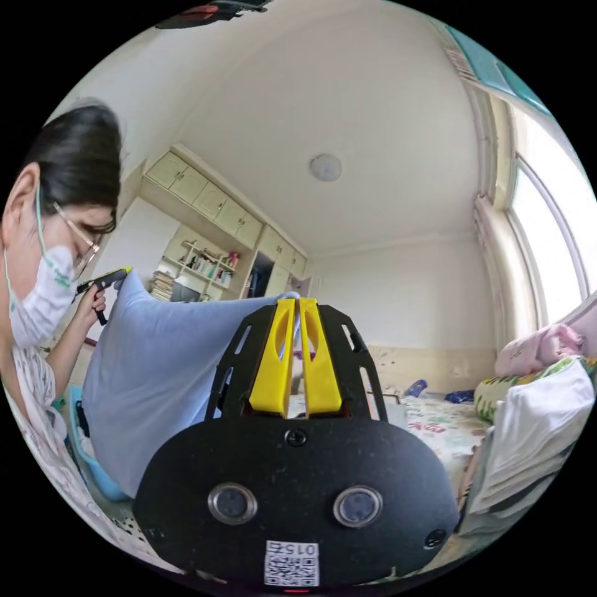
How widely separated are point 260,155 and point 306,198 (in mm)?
940

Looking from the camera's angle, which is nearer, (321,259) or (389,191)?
(389,191)

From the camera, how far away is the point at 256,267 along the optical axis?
3.199m

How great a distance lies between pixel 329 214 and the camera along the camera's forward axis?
2671 mm

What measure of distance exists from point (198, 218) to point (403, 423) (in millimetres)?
3237

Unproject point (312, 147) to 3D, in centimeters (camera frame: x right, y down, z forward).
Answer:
(18.2, -187.6, 163.9)

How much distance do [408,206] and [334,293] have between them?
75.83 inches

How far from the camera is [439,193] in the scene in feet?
5.538

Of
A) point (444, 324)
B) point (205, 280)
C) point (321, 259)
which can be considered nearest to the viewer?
point (444, 324)

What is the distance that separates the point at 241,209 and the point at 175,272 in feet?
4.946

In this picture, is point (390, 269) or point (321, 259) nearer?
point (390, 269)

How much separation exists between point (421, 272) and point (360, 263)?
44.08 inches

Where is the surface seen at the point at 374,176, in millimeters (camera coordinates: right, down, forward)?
(1011, -1655, 1854)

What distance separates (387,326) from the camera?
95.70 inches

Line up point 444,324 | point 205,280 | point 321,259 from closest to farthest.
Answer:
point 444,324 < point 205,280 < point 321,259

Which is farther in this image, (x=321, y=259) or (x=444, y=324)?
(x=321, y=259)

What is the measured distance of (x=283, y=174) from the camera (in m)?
2.094

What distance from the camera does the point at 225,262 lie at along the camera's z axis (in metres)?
2.911

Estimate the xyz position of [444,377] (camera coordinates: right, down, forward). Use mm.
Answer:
(1838, 937, 1633)

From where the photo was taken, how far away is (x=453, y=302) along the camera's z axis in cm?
194.6

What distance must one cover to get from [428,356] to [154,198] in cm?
448.8

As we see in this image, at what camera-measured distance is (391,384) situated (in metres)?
1.975

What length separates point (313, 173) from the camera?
199.6cm
